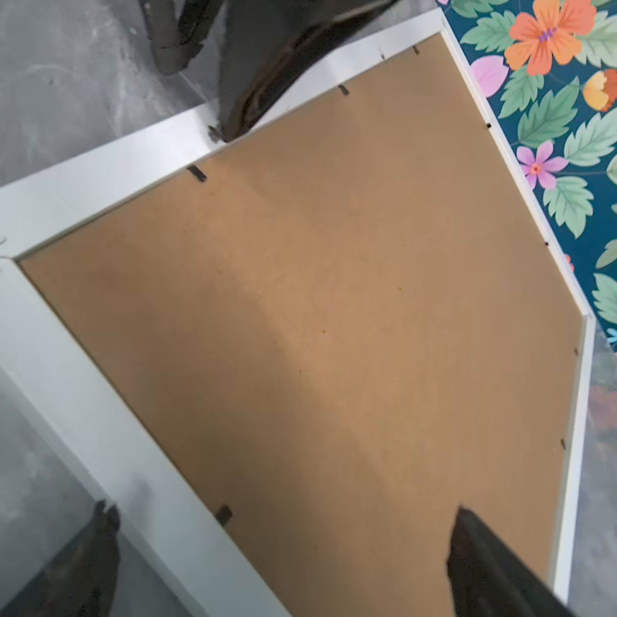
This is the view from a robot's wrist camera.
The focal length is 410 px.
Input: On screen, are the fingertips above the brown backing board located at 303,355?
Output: no
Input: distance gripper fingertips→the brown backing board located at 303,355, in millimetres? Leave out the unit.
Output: 93
